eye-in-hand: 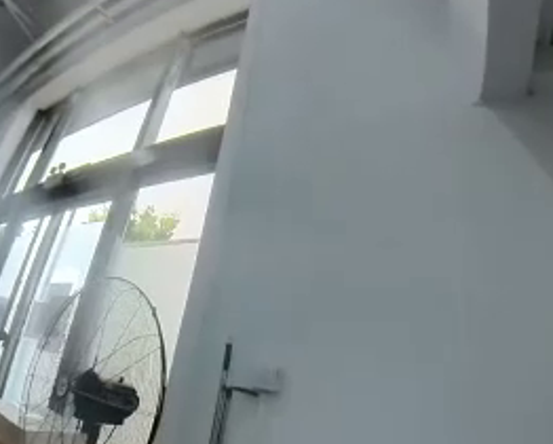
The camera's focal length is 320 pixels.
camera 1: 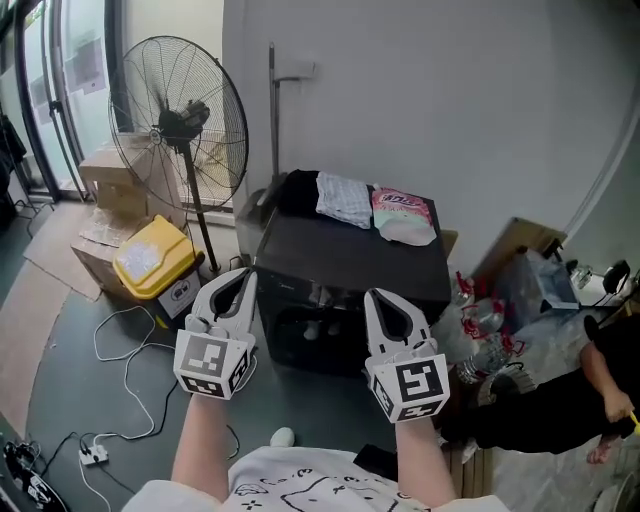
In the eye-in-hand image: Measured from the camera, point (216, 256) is 4.2 ft away.
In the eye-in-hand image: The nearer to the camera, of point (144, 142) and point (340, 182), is point (340, 182).
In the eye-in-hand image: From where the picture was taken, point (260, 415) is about 3.0 ft away.
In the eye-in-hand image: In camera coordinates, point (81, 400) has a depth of 2.4 ft.
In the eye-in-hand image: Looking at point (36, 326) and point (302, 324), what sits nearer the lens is point (302, 324).
